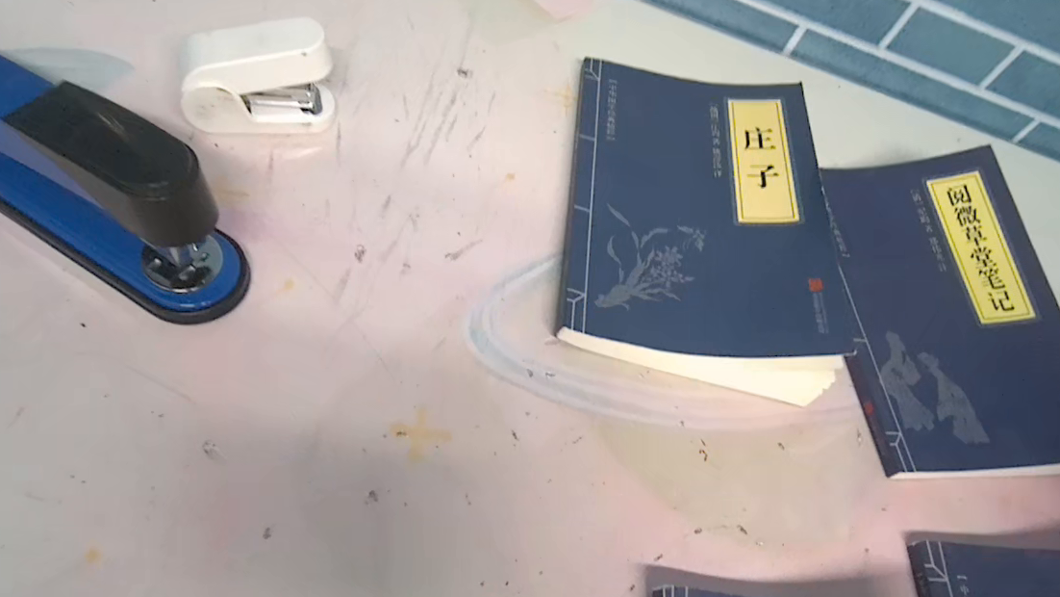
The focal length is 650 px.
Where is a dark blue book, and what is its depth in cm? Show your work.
Pixel: (967, 369)
Edges: (894, 164), (1006, 468)
Size in pixels = sqrt((1006 - 894)^2 + (468 - 164)^2) = 324 px
Actual size: about 17.5 cm
Depth = focal length * actual size / size in pixels = 650 * 17.5 / 324 = 35.1 cm
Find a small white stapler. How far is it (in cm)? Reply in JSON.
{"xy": [255, 72], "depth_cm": 27.6}
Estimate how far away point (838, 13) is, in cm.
46.7
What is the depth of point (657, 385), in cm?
29.7
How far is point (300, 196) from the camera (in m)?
0.29
